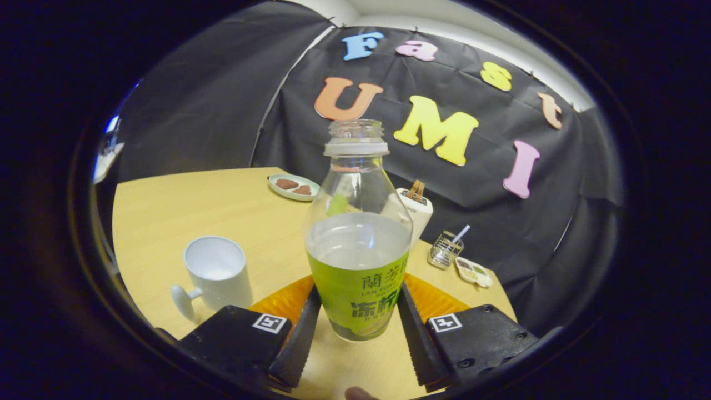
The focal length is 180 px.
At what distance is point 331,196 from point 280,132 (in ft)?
3.21

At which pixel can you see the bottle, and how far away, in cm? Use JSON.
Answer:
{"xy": [358, 244], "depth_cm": 8.0}

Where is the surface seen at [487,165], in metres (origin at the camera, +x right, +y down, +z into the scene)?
(0.551, -0.188, 0.611)

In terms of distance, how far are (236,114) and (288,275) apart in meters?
0.97

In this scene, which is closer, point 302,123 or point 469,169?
point 469,169

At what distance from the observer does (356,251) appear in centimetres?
8.0

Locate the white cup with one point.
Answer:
[216,272]

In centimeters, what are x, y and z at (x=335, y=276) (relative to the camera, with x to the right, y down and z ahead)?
(-1.2, 4.2, 8.3)

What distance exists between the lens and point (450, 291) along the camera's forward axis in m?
0.37

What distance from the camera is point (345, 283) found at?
83mm

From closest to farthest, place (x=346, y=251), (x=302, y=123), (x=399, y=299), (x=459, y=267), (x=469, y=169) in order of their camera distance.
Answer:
(x=346, y=251), (x=399, y=299), (x=459, y=267), (x=469, y=169), (x=302, y=123)

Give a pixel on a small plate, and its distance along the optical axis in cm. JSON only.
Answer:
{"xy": [293, 186], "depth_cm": 64.0}

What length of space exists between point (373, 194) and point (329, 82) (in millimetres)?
997

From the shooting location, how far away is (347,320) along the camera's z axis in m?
0.10

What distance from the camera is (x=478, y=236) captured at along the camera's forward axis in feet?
2.16

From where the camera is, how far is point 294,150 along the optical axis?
83.0 centimetres

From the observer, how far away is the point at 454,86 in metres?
0.58

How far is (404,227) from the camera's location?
9.0 centimetres

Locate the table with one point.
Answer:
(166, 216)

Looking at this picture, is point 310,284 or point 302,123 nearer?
point 310,284

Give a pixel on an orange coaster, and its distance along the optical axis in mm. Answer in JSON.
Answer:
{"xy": [283, 300], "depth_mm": 88}

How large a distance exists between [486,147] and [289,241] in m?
0.84

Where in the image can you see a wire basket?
(445, 248)
